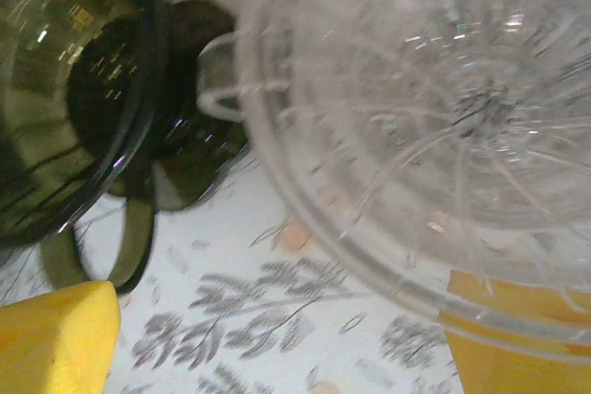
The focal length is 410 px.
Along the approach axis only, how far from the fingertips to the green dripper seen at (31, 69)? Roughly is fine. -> 8 cm along the approach axis.
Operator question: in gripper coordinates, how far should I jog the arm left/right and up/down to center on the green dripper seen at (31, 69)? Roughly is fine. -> It's 9 cm to the left and 3 cm up.
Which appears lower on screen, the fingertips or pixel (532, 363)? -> In the photo, pixel (532, 363) appears lower than the fingertips.
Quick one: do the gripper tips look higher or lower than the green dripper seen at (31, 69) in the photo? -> In the photo, the gripper tips appear lower than the green dripper seen at (31, 69).
